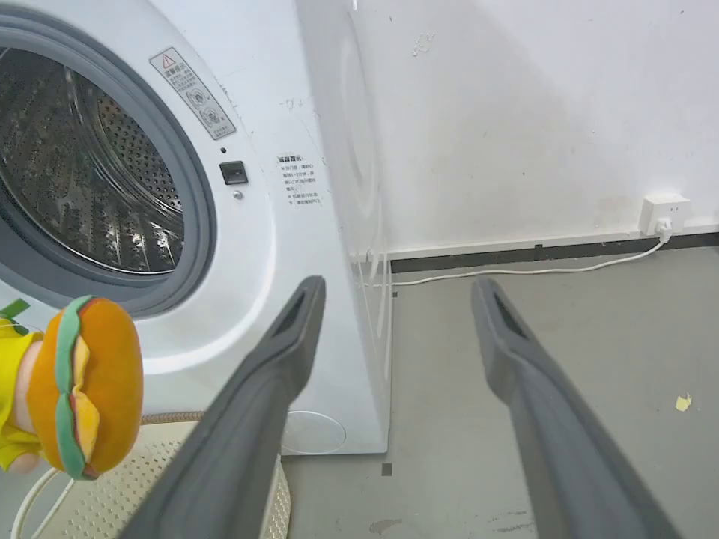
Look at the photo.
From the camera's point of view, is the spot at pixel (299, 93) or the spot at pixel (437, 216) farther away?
The spot at pixel (437, 216).
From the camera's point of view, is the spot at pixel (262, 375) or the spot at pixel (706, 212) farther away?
The spot at pixel (706, 212).
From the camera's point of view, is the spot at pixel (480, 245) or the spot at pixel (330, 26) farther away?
The spot at pixel (480, 245).
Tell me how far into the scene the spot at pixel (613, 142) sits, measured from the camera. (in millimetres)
~778 millimetres.
